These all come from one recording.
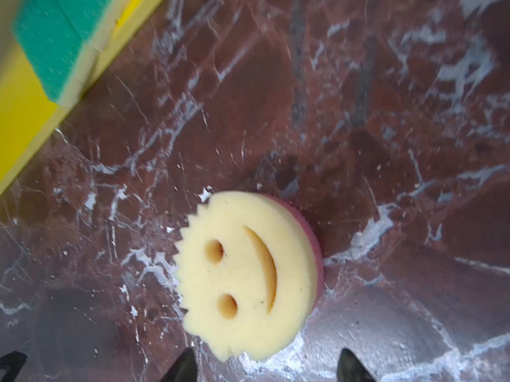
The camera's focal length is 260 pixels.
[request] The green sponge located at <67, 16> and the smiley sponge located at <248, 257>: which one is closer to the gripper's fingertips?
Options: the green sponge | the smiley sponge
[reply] the smiley sponge
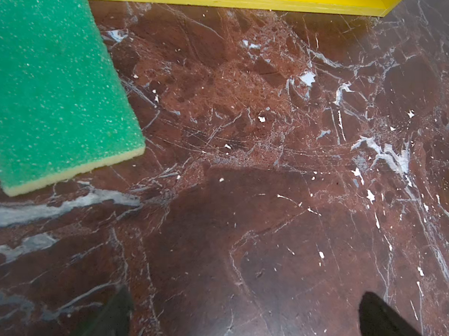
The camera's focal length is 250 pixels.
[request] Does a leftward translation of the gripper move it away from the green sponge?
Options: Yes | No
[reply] No
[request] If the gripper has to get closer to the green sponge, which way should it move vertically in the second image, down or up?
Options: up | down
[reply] up
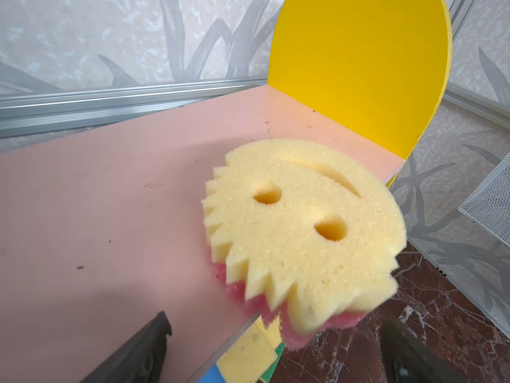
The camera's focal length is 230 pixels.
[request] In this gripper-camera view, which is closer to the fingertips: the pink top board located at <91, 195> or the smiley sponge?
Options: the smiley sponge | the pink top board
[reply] the smiley sponge
